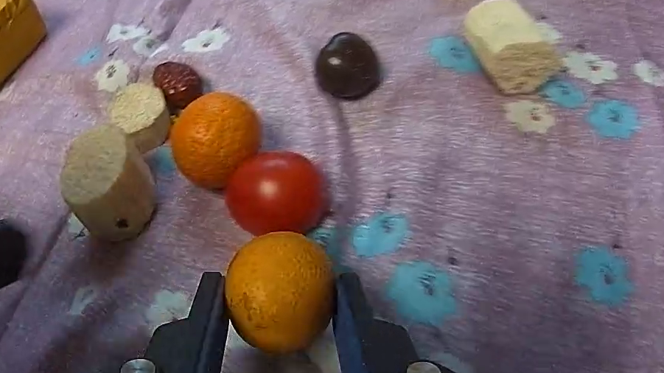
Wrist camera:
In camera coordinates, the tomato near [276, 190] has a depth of 13.7cm.
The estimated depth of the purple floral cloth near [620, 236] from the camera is 12.2cm.
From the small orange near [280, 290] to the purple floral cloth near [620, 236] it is 12.0cm.
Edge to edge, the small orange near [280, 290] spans 2.7cm.
